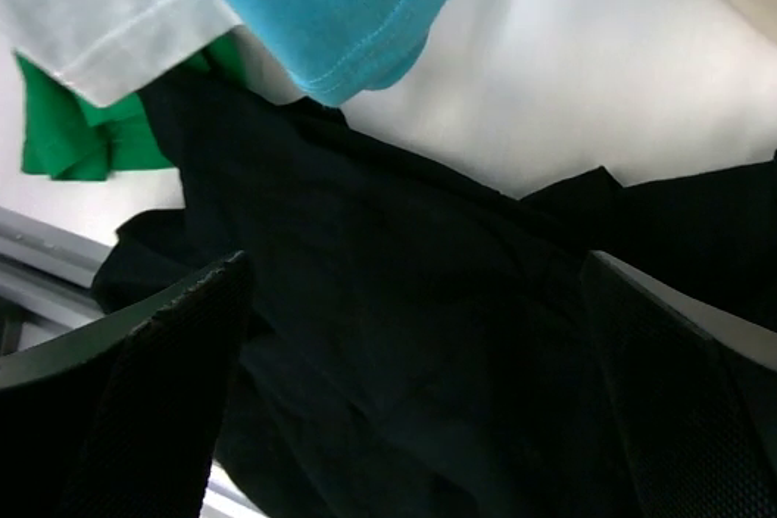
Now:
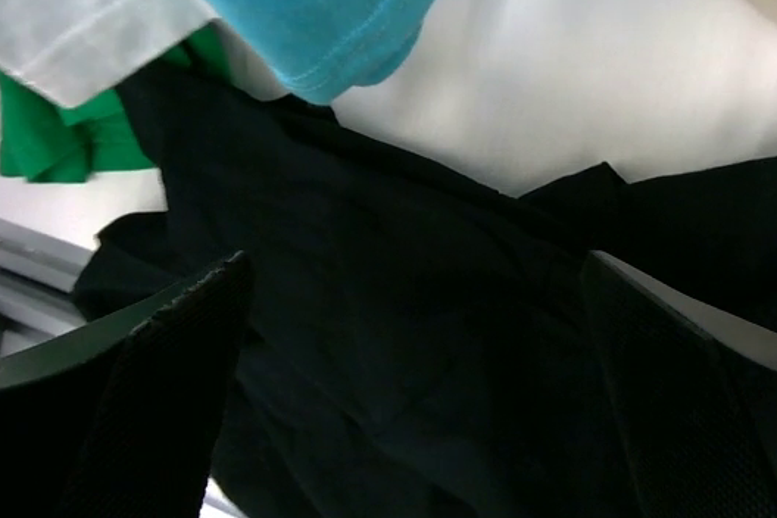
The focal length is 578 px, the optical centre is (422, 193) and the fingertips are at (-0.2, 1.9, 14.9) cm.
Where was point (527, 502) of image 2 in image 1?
[524, 487]
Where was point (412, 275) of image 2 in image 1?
[418, 271]
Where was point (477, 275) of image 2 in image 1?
[479, 271]
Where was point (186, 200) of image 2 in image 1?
[203, 198]
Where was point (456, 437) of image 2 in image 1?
[457, 424]
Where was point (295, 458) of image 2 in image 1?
[302, 447]
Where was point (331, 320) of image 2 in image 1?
[340, 312]
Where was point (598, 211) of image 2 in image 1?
[595, 213]
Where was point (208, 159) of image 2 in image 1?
[225, 159]
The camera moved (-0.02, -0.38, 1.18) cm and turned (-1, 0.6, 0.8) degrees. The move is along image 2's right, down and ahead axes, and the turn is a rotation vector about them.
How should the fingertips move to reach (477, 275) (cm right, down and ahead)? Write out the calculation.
Match in image 1: (479, 271)
Lens distortion: small
Corrected for the turn = (479, 271) rotated by (1, -0.6, -0.8) degrees = (474, 260)
Shift in y = 260 − 275 = -15 px
Pixels from centre = 260 − 193 = 67 px
Depth = (focal length × move down − pixels from centre × move ahead) / shift = (578 × (-0.38) − 67 × 1.18) / (-15) = (-219.64 − 79.06) / (-15) = -298.7 / (-15) = 19.9 cm
Right of the camera = (x − centre x) × depth / focal length = (477 − 422) × 19.9 / 578 = 1.9 cm
Down from the camera = (y − centre y) × depth / focal length = (275 − 193) × 19.9 / 578 = 2.8 cm
Offset = (right, down, depth) − fingertips = (1.9, 2.8, 19.9) − (-0.2, 1.9, 14.9) = (2.1, 0.9, 5.0) cm
Would the fingertips close on that exact spot? no
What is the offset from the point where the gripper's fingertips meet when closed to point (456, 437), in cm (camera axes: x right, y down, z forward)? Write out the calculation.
Match in image 1: (457, 424)
Lens distortion: small
Corrected for the turn = (457, 424) rotated by (1, -0.6, -0.8) degrees = (454, 412)
Shift in y = 412 − 437 = -25 px
Pixels from centre = 412 − 193 = 219 px
Depth = (focal length × move down − pixels from centre × move ahead) / shift = (578 × (-0.38) − 219 × 1.18) / (-25) = (-219.64 − 258.42) / (-25) = -478.06 / (-25) = 19.1 cm
Right of the camera = (x − centre x) × depth / focal length = (456 − 422) × 19.1 / 578 = 1.1 cm
Down from the camera = (y − centre y) × depth / focal length = (437 − 193) × 19.1 / 578 = 8.1 cm
Offset = (right, down, depth) − fingertips = (1.1, 8.1, 19.1) − (-0.2, 1.9, 14.9) = (1.3, 6.2, 4.2) cm
Would the fingertips close on that exact spot? no
